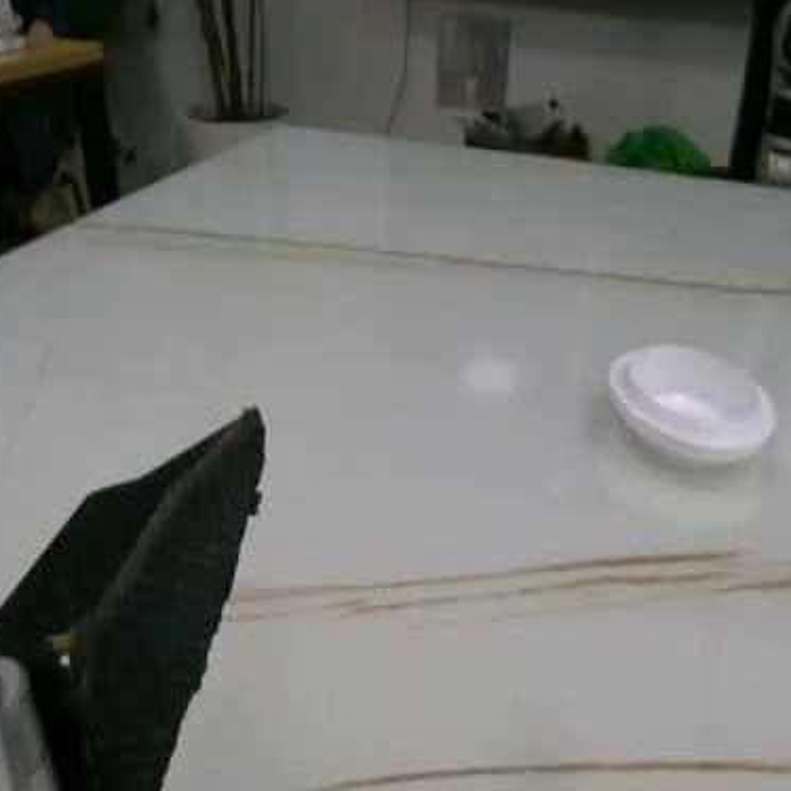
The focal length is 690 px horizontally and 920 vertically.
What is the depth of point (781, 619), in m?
0.294
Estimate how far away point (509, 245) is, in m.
0.624
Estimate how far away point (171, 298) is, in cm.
49.7
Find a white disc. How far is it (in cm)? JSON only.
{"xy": [692, 399], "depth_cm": 41.9}
